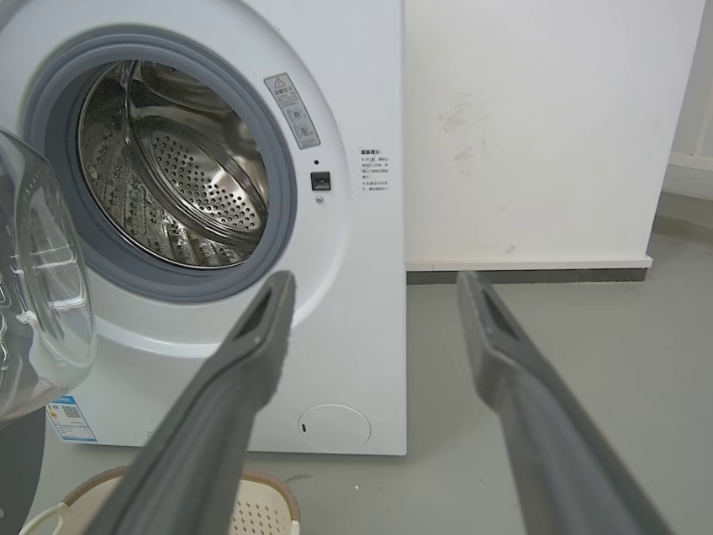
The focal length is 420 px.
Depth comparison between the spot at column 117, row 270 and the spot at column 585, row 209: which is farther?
the spot at column 585, row 209
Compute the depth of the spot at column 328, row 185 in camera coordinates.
about 19.2 inches
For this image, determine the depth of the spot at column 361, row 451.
about 26.9 inches
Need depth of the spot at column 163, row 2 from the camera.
about 16.3 inches
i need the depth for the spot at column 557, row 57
about 35.7 inches
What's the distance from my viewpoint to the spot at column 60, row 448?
about 30.0 inches
